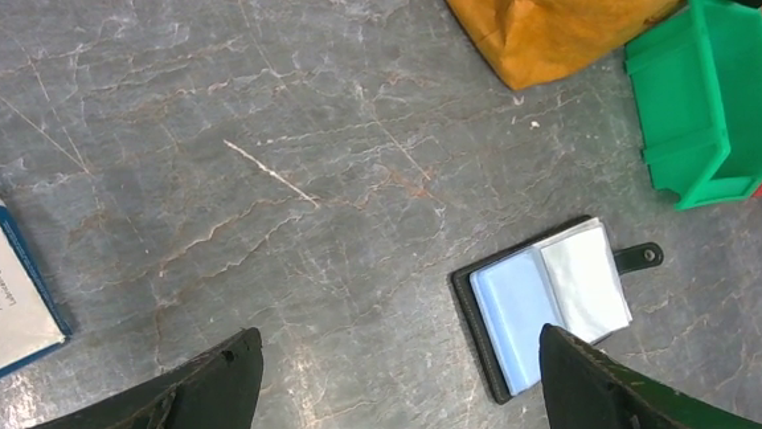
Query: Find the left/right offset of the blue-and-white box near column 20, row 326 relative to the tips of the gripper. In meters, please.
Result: 0.167 left
